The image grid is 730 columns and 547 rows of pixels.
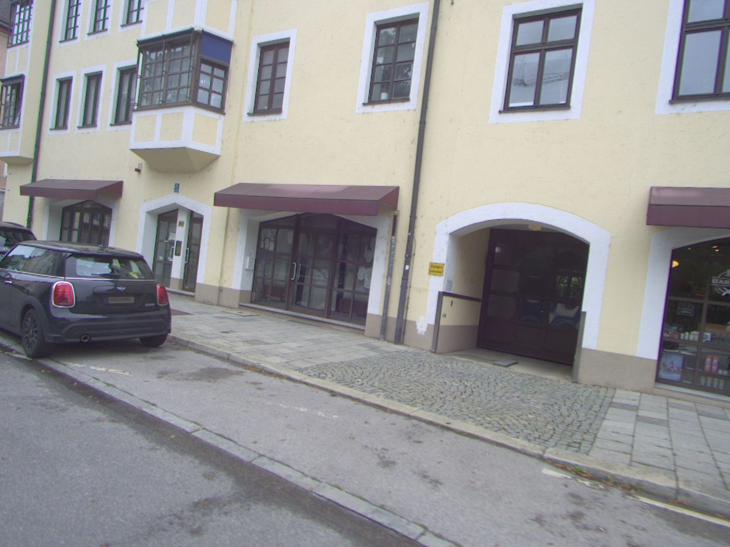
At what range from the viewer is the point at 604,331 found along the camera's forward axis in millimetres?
7563

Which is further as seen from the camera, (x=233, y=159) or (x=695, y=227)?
(x=233, y=159)

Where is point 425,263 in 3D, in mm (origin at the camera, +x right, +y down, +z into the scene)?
(1277, -207, 9390)

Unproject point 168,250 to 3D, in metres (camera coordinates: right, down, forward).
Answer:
(-6.14, -0.69, 14.32)

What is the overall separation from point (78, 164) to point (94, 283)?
1296cm

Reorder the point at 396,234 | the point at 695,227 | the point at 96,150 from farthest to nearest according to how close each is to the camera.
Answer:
the point at 96,150 → the point at 396,234 → the point at 695,227

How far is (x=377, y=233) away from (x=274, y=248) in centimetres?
330

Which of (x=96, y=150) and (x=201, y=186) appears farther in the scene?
(x=96, y=150)

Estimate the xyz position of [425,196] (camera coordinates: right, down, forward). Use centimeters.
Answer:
(128, -155, 941)

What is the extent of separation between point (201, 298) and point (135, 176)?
16.1 ft

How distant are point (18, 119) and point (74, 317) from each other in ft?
55.4

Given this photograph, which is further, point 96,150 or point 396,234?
point 96,150

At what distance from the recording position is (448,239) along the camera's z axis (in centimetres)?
914

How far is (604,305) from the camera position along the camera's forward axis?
7.60m

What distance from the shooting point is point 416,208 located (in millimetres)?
9415

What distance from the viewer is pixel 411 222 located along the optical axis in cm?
954

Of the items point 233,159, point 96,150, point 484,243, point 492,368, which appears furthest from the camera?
point 96,150

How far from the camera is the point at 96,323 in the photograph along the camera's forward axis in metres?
5.85

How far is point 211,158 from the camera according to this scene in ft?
41.6

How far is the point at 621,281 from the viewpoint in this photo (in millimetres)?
7499

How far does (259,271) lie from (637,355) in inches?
363

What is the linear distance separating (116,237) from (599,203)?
14.1 meters

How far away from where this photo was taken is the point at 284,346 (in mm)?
7878
